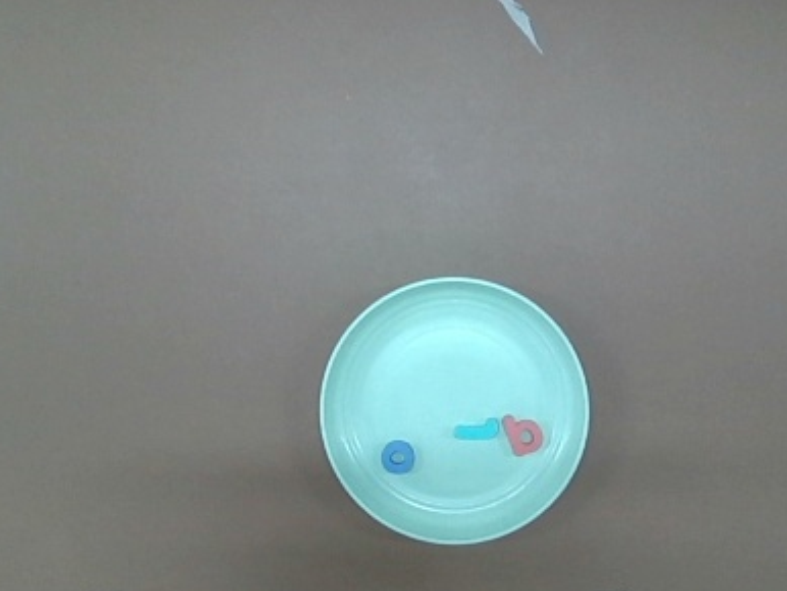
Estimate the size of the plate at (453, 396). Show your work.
Physical size ≈ 19.7 cm
Edges: (321, 410), (588, 410)
Apparent size = 588 − 321 = 267 px
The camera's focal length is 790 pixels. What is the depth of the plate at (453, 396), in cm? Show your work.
Depth = focal length × physical size / apparent size = 790 × 19.7 / 267 = 58.3 cm
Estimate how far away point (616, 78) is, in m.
0.594
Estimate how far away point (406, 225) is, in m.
0.602
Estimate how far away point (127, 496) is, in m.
0.612
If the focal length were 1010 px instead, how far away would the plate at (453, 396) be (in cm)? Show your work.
Depth = focal length × physical size / apparent size = 1010 × 19.7 / 267 = 74.5 cm
